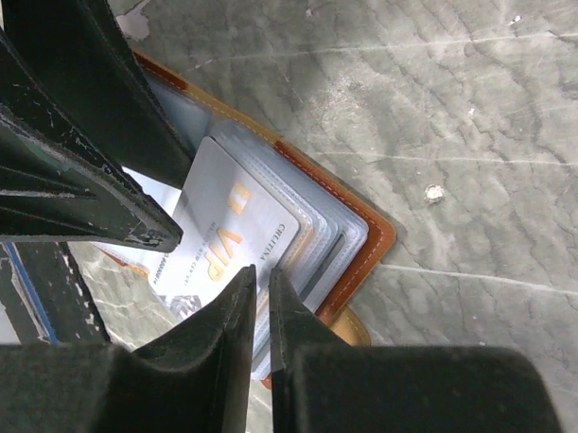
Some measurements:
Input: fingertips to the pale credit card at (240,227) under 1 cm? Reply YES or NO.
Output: NO.
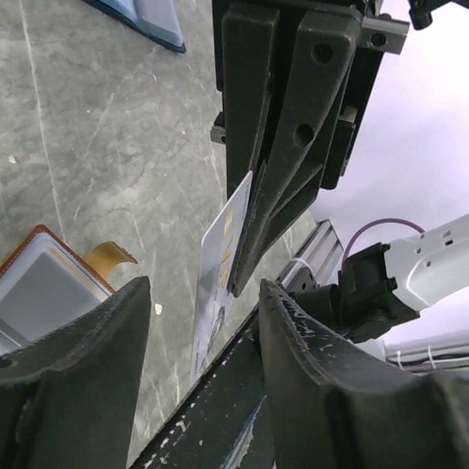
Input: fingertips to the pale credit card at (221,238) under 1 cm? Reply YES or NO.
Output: NO.
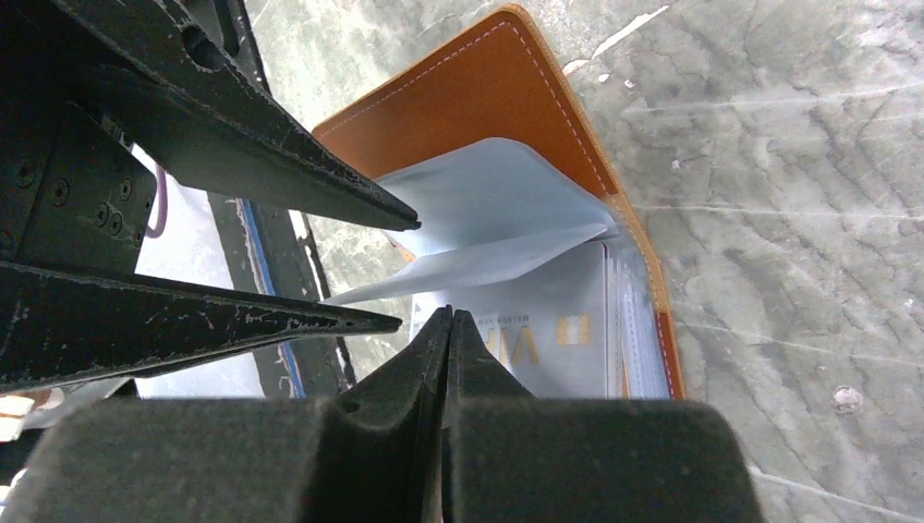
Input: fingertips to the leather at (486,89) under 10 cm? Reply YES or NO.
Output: YES.
